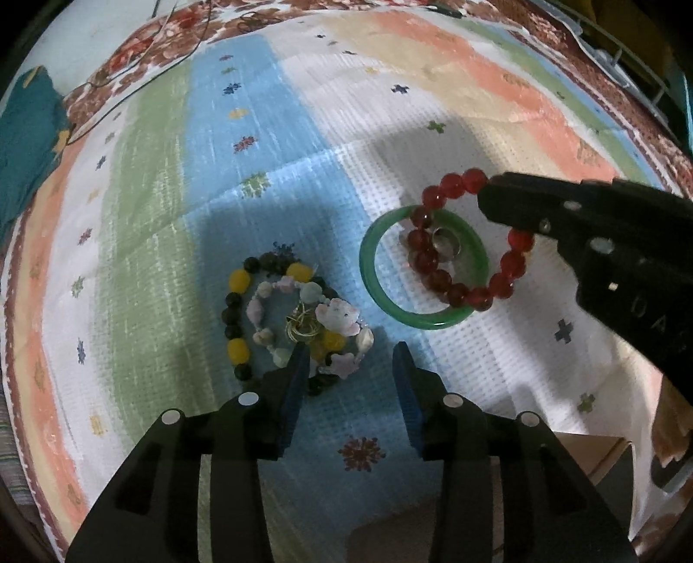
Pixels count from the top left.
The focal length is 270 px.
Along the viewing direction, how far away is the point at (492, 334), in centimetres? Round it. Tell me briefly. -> 13 centimetres.
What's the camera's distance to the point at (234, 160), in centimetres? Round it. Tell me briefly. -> Roughly 17 centimetres from the viewpoint.
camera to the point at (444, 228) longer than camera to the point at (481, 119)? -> No.
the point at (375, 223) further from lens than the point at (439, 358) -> Yes.
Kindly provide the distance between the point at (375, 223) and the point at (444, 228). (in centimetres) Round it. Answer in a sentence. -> That's roughly 4 centimetres.
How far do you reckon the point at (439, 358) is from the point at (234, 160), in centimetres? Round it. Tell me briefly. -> 20 centimetres
